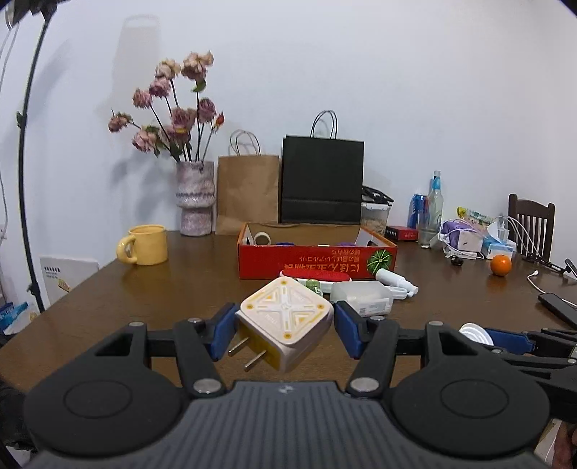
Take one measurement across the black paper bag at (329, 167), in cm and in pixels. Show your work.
Actual size ~ 25.8 cm
Edge pixels: (282, 165), (363, 169)
Apparent size = sqrt((363 - 282)**2 + (169 - 165)**2) = 81 px
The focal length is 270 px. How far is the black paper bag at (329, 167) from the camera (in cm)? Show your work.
Distance from the camera = focal length * actual size / apparent size = 270 * 25.8 / 81 = 86.0 cm
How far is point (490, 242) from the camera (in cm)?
70.5
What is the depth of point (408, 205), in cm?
97.2
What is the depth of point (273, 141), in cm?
88.7
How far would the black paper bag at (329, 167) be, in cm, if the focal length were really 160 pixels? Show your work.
Distance from the camera = focal length * actual size / apparent size = 160 * 25.8 / 81 = 51.0 cm
